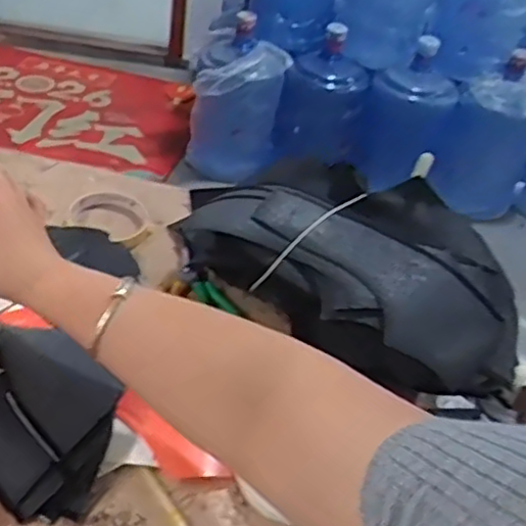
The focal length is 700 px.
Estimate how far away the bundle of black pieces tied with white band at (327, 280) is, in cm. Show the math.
Edges: (194, 207), (512, 383)
Real span ≈ 34.2 cm
Span in the image = √((512 − 194)² + (383 − 207)²) = 363 px
Distance from the camera = focal length × real span ÷ span in the image = 700 × 34.2 ÷ 363 = 66.0 cm
